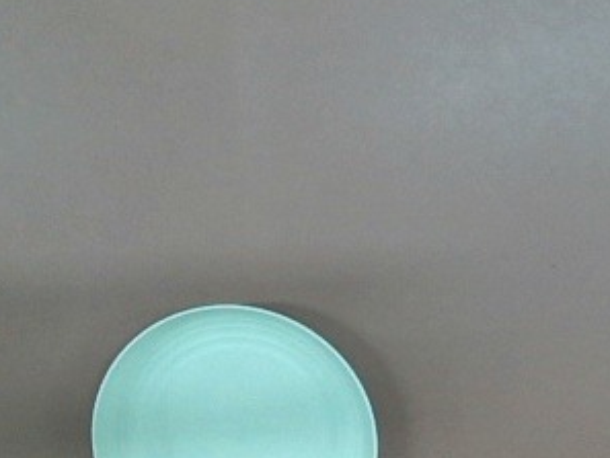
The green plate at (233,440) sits 63 centimeters from the camera.
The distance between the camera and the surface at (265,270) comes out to 62 centimeters.
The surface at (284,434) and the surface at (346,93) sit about 27 centimeters from each other.
